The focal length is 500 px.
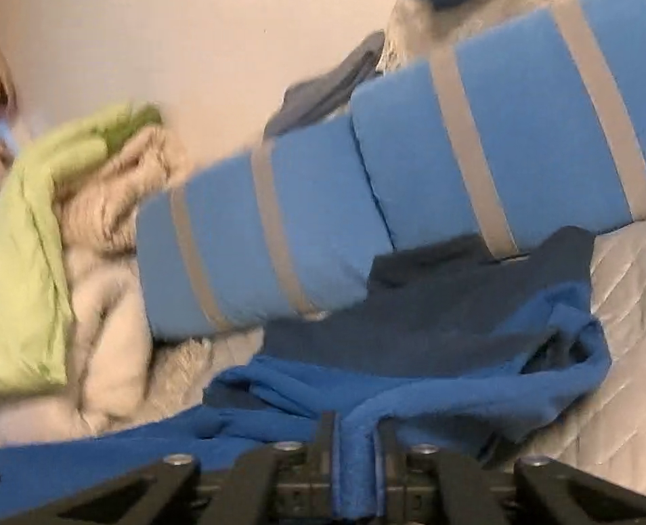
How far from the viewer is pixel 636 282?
0.496 m

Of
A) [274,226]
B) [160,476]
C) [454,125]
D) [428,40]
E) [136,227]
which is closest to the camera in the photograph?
[160,476]

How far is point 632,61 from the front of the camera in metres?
0.533

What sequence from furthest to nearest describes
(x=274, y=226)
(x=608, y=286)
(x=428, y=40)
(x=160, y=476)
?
(x=274, y=226)
(x=428, y=40)
(x=608, y=286)
(x=160, y=476)

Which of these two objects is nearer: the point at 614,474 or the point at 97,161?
the point at 614,474

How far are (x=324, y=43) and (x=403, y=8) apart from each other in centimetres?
32.2

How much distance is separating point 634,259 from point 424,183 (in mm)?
333

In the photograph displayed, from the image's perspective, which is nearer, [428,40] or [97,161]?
[428,40]

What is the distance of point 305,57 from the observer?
111.5 centimetres

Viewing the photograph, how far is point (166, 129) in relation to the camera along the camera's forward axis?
135.6 centimetres

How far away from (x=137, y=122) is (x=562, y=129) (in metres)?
1.078

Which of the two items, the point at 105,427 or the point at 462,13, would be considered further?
the point at 105,427

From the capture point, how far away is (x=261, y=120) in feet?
4.104

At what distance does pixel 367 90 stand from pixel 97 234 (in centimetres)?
67.0

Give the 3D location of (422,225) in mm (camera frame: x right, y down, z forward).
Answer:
(153, -59, 774)

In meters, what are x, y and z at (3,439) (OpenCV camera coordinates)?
(-0.716, 0.371, 0.905)

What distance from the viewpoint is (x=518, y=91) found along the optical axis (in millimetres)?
637

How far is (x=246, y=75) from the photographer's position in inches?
47.40

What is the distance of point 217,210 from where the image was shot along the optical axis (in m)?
0.955

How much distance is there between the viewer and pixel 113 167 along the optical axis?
1177 mm

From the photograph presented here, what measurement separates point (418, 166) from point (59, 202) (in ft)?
2.700

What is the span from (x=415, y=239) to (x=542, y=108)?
0.941ft

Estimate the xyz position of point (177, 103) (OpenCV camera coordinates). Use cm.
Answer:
(-41.0, -44.9, 133.6)
